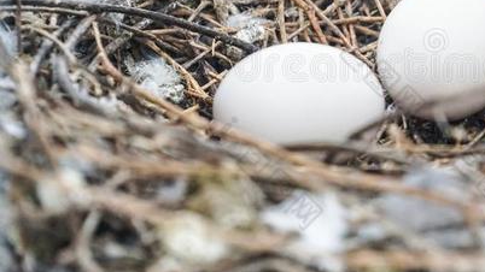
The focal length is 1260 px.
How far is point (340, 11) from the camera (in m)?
0.353
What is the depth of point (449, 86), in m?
0.311
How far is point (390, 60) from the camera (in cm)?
31.6
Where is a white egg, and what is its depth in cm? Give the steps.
Pixel: (299, 94)
Edges: (215, 95), (383, 94)
Size in the image = √((383 − 215)² + (95 − 94)²) = 168 px
True size ≈ 3.9 cm
Depth = focal length × true size / size in the image = 1260 × 3.9 / 168 = 29.2 cm
